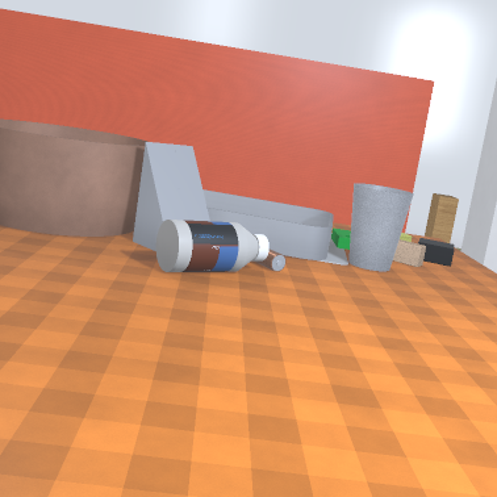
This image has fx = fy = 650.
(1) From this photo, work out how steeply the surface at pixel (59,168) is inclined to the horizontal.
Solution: ~87°
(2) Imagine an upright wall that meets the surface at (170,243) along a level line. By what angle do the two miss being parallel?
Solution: ~0°
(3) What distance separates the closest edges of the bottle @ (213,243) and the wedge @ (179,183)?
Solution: ~3.1 centimeters
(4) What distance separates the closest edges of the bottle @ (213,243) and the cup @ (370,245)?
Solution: ~15.4 centimeters
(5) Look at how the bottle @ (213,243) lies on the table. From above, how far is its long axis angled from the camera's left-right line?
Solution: ~32°
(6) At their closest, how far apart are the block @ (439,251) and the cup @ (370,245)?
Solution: ~10.2 centimeters
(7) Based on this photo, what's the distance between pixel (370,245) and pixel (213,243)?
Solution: ~24.1 centimeters
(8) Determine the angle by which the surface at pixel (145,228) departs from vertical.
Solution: ~0°
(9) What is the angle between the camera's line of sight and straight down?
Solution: ~78°
